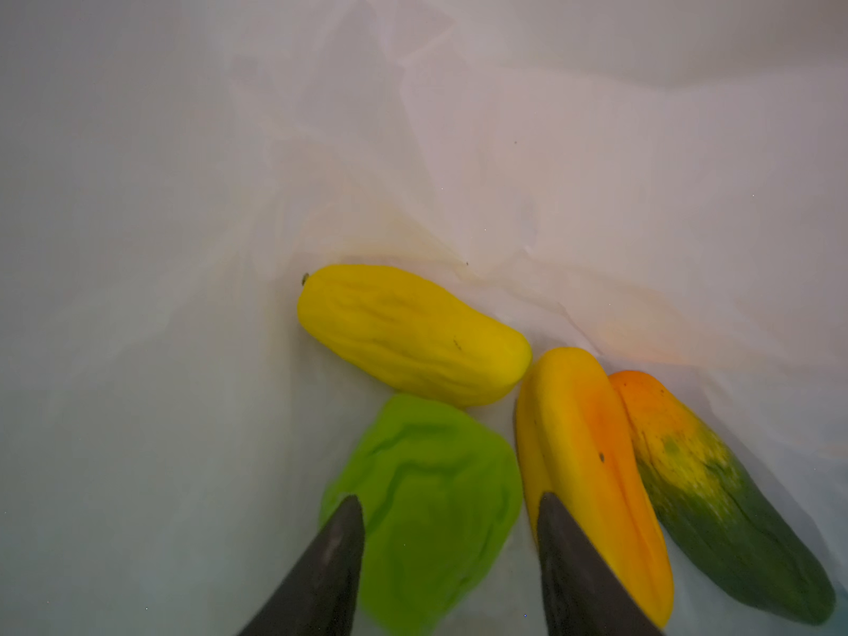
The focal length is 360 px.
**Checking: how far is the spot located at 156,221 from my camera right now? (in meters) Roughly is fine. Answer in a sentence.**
The spot located at 156,221 has a depth from the camera of 0.22 meters.

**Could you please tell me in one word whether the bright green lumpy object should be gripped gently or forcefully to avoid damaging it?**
Gently

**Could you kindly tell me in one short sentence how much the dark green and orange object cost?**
I'm sorry, but the photo can't show what it cost.

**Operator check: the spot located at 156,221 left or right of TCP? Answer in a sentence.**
Relative to the gripper, the spot located at 156,221 is on the left.

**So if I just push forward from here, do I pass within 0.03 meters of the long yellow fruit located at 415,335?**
yes

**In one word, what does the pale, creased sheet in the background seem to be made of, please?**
Paper

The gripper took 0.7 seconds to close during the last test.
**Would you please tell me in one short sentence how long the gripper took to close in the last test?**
The gripper took 0.7 seconds to close.

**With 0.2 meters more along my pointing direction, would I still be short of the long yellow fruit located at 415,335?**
no

